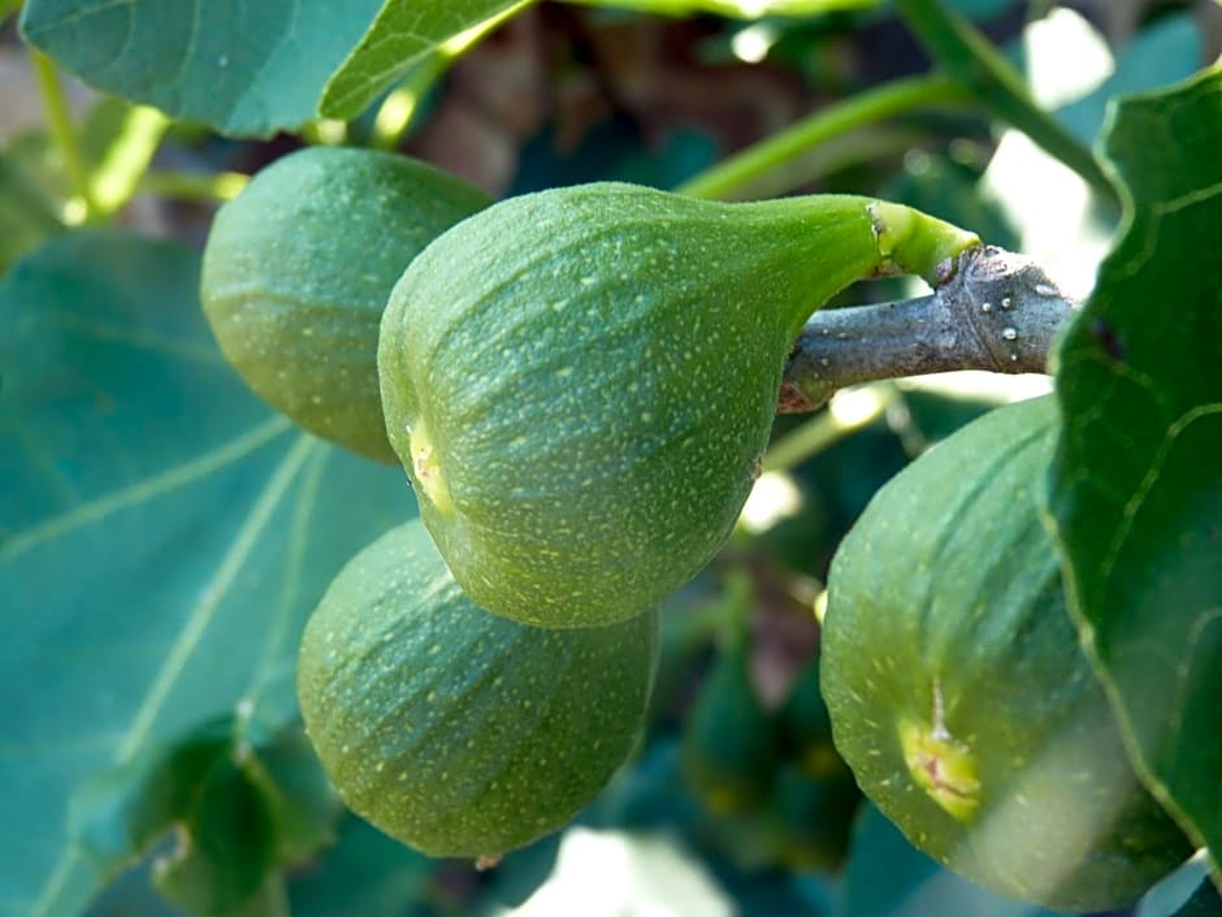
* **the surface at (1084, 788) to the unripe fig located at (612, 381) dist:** 2.3 inches
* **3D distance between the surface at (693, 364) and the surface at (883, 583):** 1.1 inches
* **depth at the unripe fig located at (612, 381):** 8.4 inches
